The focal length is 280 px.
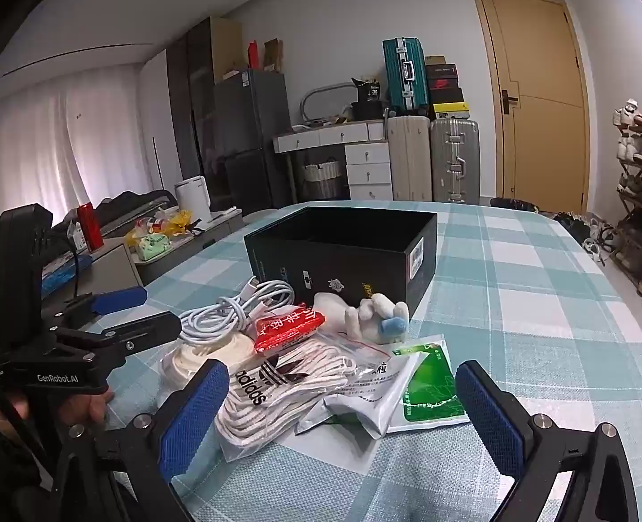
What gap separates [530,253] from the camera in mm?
320

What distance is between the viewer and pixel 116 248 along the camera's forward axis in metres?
0.669

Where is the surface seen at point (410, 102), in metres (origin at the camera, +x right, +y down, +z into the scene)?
(0.607, -1.153, 1.667)

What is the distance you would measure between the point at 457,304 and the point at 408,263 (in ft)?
0.296

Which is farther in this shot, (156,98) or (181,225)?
(156,98)

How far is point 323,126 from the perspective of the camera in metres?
2.024

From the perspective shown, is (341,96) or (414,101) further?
(341,96)

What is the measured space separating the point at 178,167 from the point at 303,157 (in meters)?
1.592

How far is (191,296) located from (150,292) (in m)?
0.103

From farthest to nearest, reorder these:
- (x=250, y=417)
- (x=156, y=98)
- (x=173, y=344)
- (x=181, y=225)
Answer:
(x=156, y=98), (x=181, y=225), (x=173, y=344), (x=250, y=417)

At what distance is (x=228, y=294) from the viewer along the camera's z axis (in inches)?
13.19

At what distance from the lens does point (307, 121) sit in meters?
2.386

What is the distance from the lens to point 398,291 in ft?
0.688

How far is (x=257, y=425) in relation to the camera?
0.431 ft

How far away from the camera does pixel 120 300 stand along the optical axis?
20.1 cm

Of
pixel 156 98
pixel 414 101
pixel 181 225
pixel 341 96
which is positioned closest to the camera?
pixel 181 225

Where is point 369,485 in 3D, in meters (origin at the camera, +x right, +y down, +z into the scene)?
(0.024, 0.119, 0.109)

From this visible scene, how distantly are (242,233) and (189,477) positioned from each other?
0.500m

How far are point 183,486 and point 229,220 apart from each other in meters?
1.213

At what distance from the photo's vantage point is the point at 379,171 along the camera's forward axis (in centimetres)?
197.3

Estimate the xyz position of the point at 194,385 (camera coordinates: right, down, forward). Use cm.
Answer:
(-4.6, 4.3, 8.4)

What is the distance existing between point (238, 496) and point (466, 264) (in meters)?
0.341

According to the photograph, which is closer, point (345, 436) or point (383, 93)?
point (345, 436)
